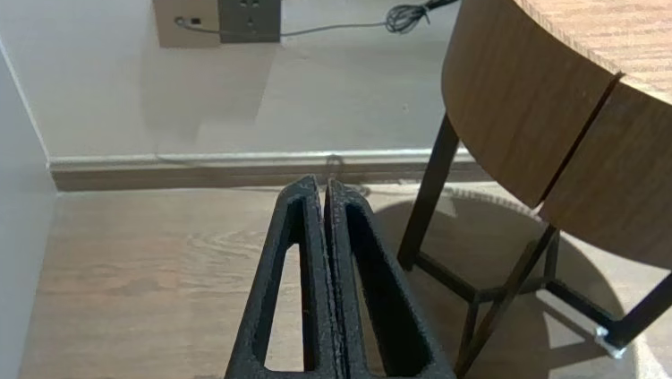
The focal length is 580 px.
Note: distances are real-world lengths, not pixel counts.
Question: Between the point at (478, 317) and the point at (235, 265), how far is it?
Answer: About 0.405m.

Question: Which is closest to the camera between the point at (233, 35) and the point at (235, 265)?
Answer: The point at (233, 35).

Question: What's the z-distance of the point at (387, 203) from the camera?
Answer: About 1.092m.

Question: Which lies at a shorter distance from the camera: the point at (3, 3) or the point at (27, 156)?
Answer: The point at (3, 3).

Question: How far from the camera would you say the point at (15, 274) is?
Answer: About 0.834m.

